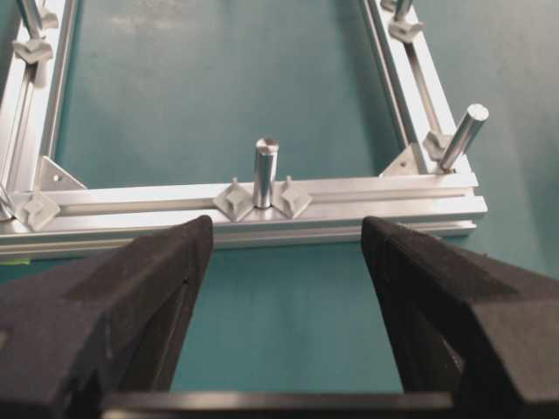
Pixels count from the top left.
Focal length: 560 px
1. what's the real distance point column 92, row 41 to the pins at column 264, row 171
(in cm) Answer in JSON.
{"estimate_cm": 22.8}
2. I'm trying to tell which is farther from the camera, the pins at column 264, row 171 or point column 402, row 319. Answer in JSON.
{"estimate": "pins at column 264, row 171"}
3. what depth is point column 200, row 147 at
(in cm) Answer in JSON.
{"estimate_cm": 39.0}
